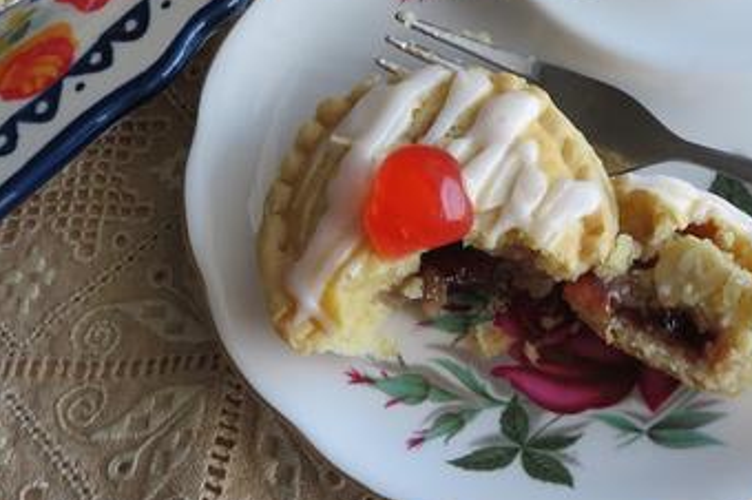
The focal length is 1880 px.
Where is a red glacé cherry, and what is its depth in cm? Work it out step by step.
Pixel: (416, 202)
Opposite edges: (381, 255), (447, 153)
Size in the image = sqrt((447 - 381)^2 + (255 - 153)^2) = 121 px
True size: about 2.3 cm
Distance = focal length * true size / size in the image = 1880 * 2.3 / 121 = 35.7 cm
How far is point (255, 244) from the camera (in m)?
0.380
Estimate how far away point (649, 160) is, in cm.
38.6
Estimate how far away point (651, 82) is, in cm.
39.9
